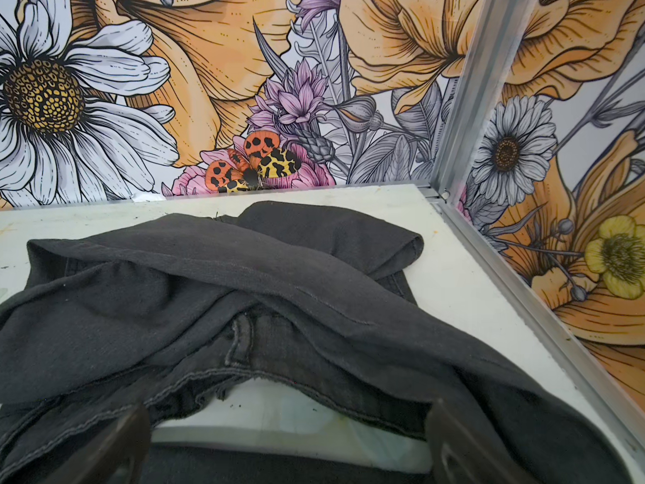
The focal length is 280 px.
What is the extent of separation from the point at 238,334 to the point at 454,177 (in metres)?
0.435

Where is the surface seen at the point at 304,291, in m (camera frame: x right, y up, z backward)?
(-0.013, -0.031, -0.181)

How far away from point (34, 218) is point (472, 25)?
0.624 m

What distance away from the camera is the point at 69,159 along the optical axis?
37.4cm

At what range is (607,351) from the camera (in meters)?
0.284

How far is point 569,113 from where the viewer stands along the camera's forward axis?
0.316 meters

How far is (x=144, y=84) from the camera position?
0.345 m

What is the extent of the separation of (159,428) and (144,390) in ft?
0.157

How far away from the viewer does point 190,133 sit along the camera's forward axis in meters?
0.388

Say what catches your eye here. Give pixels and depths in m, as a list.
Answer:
- soft charcoal garment (134, 297): 0.191 m

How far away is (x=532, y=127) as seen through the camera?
356 mm

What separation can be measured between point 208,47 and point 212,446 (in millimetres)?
392

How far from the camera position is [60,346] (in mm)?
147

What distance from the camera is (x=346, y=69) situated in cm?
38.5

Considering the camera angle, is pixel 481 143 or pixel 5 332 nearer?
pixel 5 332

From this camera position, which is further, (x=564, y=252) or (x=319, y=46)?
(x=319, y=46)

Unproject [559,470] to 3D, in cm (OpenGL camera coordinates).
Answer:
(10.6, -9.7, -13.6)

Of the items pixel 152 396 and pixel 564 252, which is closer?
pixel 152 396
